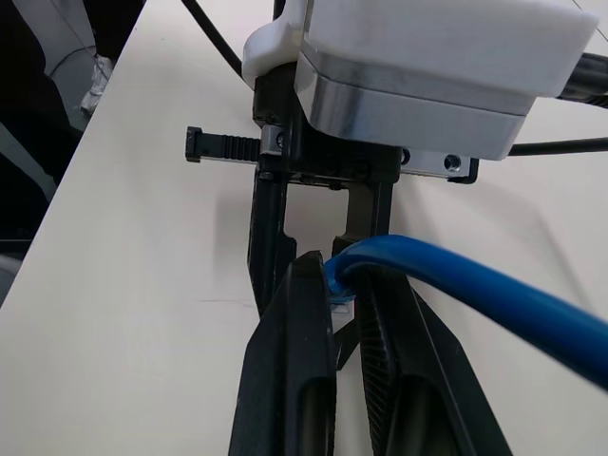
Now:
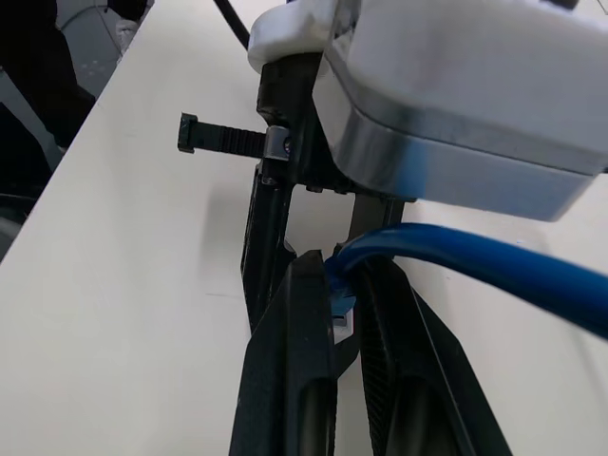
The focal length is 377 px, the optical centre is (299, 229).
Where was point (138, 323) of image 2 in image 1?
[162, 324]
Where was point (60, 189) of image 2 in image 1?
[78, 213]
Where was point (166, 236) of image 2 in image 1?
[179, 245]
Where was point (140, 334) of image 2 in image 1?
[165, 334]
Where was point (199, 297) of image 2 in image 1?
[215, 296]
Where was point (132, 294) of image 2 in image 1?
[154, 300]
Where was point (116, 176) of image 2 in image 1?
[128, 196]
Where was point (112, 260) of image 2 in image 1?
[133, 271]
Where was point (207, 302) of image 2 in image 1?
[223, 300]
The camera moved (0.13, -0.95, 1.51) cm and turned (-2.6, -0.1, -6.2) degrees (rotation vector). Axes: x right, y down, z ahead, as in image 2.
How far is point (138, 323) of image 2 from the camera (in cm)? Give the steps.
Match in image 1: (162, 324)
Lens distortion: small
With the camera's turn undone = (162, 324) rotated by (2.6, 0.1, 6.2) degrees = (156, 291)
Disparity in y = 291 − 323 = -32 px
Pixels from centre = 291 − 229 = 62 px
Depth = (focal length × move down − pixels from centre × move ahead) ÷ disparity = (377 × (-0.95) − 62 × 1.51) ÷ (-32) = (-358.15 − 93.62) ÷ (-32) = -451.77 ÷ (-32) = 14.1 cm
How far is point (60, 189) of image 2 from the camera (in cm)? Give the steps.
Match in image 1: (78, 213)
Lens distortion: small
With the camera's turn undone = (78, 213) rotated by (2.6, 0.1, 6.2) degrees = (82, 172)
Disparity in x = 82 − 60 = 22 px
Pixels from centre = 82 − 299 = -217 px
Depth = (focal length × move right − pixels from centre × move ahead) ÷ disparity = (377 × 0.13 − (-217) × 1.51) ÷ 22 = (49.01 − (-327.67)) ÷ 22 = 376.68 ÷ 22 = 17.1 cm
